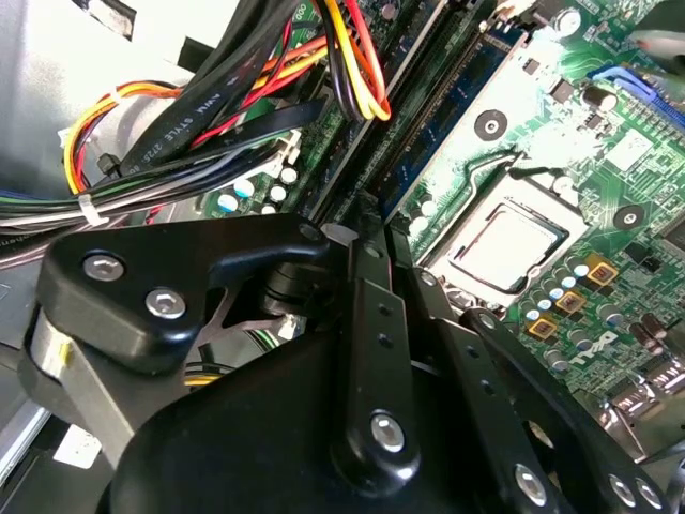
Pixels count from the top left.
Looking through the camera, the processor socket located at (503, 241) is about 17.6cm away.
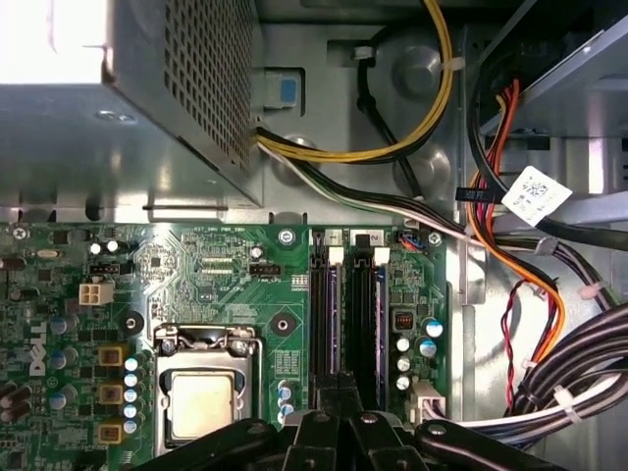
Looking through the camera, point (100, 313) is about 19.0cm away.
